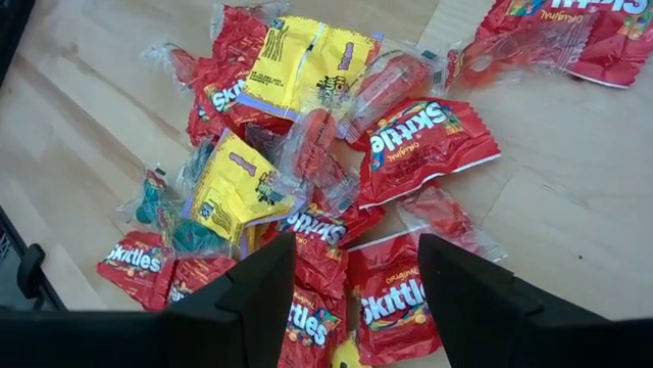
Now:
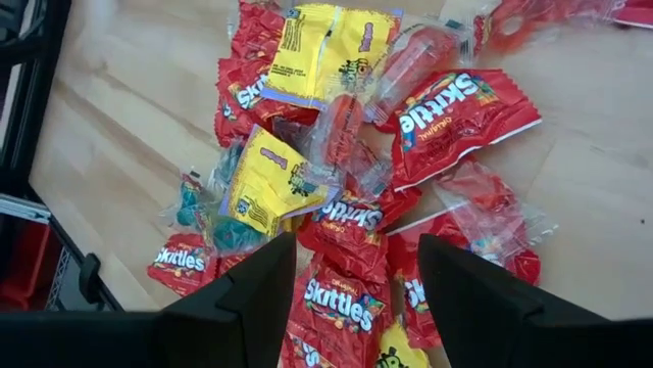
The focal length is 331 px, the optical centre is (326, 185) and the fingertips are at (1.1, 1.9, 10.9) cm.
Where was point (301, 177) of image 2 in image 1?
[269, 185]
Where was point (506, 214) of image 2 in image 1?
[462, 240]
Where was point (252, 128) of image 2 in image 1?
[223, 131]
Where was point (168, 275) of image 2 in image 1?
[120, 274]
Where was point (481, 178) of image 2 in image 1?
[441, 203]
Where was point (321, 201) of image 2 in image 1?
[287, 211]
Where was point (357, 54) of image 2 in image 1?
[336, 71]
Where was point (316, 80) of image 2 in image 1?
[294, 91]
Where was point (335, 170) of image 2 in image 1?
[303, 182]
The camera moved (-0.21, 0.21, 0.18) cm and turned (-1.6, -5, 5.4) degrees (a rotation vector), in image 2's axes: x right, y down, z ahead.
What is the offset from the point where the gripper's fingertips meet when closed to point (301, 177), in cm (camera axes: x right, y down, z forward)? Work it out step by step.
Match in image 1: (269, 185)
Lens distortion: small
Corrected for the turn = (269, 185) rotated by (1.6, 5, -5.4) degrees = (298, 180)
Shift in x = 298 − 301 = -3 px, too small to triangulate
Depth by eye ≈ 22.5 cm
Right of the camera = (x − centre x) × depth ÷ focal length = (301 − 326) × 22.5 ÷ 331 = -1.7 cm
Down from the camera = (y − centre y) × depth ÷ focal length = (177 − 185) × 22.5 ÷ 331 = -0.5 cm
From the fingertips = (right, down, depth) − fingertips = (-1.7, -0.5, 22.5) − (1.1, 1.9, 10.9) = (-2.8, -2.4, 11.6) cm
Is that point where the fingertips would close? no
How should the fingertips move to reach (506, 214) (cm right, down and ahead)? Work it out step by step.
Match in image 1: (462, 240)
Lens distortion: small
Corrected for the turn = (462, 240) rotated by (1.6, 5, -5.4) degrees = (501, 218)
Shift in x = 501 − 506 = -5 px, too small to triangulate
Depth by eye ≈ 17.3 cm
Right of the camera = (x − centre x) × depth ÷ focal length = (506 − 326) × 17.3 ÷ 331 = 9.4 cm
Down from the camera = (y − centre y) × depth ÷ focal length = (214 − 185) × 17.3 ÷ 331 = 1.5 cm
From the fingertips = (right, down, depth) − fingertips = (9.4, 1.5, 17.3) − (1.1, 1.9, 10.9) = (8.3, -0.4, 6.4) cm
Is that point where the fingertips would close? no
